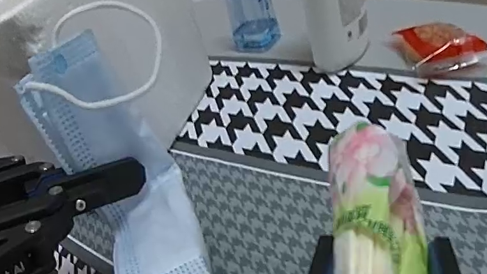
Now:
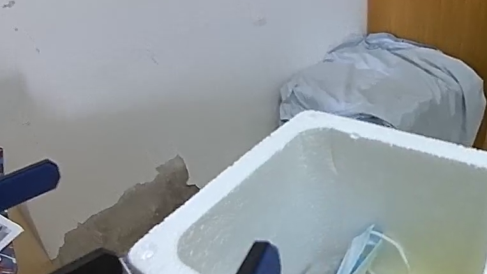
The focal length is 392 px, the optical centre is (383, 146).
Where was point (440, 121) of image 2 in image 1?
hidden
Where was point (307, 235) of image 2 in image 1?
hidden
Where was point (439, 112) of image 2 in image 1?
hidden
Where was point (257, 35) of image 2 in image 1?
out of view
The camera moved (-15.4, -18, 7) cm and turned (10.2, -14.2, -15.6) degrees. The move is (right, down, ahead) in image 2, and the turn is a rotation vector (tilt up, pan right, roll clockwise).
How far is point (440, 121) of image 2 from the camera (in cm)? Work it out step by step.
In image 1: hidden, so can't triangulate
Depth ≈ 125.4 cm
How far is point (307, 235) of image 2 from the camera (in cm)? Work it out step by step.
In image 1: hidden, so can't triangulate
Depth ≈ 29.1 cm
